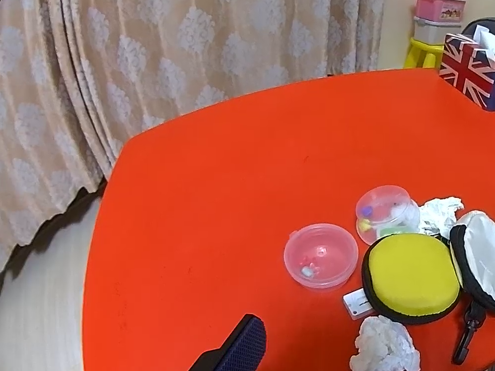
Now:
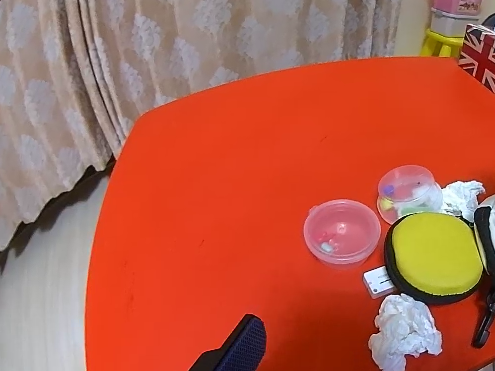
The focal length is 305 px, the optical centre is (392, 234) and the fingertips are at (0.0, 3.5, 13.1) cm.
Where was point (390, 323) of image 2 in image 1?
[369, 344]
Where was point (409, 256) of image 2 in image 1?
[385, 278]
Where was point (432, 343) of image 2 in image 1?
[410, 363]
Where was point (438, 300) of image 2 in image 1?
[415, 320]
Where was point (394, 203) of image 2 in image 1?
[373, 224]
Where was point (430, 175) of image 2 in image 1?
[406, 195]
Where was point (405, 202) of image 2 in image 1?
[383, 223]
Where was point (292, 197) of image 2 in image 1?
[275, 221]
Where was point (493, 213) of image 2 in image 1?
[468, 231]
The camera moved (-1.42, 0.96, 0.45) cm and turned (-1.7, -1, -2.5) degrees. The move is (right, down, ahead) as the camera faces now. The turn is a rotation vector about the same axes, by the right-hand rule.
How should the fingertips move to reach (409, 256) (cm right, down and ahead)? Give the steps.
Match in image 1: (385, 278)
Lens distortion: small
Without the rotation = (385, 278) rotated by (1.7, 1, 2.5) degrees = (389, 269)
Disparity in x = 389 - 409 = -20 px
Pixels from centre = 389 - 392 = -3 px
Depth = (focal length × move right - pixels from centre × move ahead) / disparity = (305 × (-1.42) - (-3) × 0.45) / (-20) = (-433.1 - (-1.35)) / (-20) = -431.75 / (-20) = 21.6 cm
Right of the camera = (x - centre x) × depth / focal length = (409 - 392) × 21.6 / 305 = 1.2 cm
Down from the camera = (y - centre y) × depth / focal length = (256 - 234) × 21.6 / 305 = 1.6 cm
Offset = (right, down, depth) - fingertips = (1.2, 1.6, 21.6) - (0.0, 3.5, 13.1) = (1.2, -1.9, 8.5) cm
Between the fingers? no
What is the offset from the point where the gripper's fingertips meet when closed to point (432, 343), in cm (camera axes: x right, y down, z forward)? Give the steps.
Match in image 1: (410, 363)
Lens distortion: small
Without the rotation = (410, 363) rotated by (1.7, 1, 2.5) degrees = (410, 353)
Disparity in x = 410 - 432 = -22 px
Pixels from centre = 410 - 392 = 18 px
Depth = (focal length × move right - pixels from centre × move ahead) / disparity = (305 × (-1.42) - 18 × 0.45) / (-22) = (-433.1 - 8.1) / (-22) = -441.2 / (-22) = 20.1 cm
Right of the camera ≈ 2.8 cm
Down from the camera ≈ 7.6 cm
Offset = (right, down, depth) - fingertips = (2.8, 7.6, 20.1) - (0.0, 3.5, 13.1) = (2.8, 4.1, 7.0) cm
Between the fingers? no
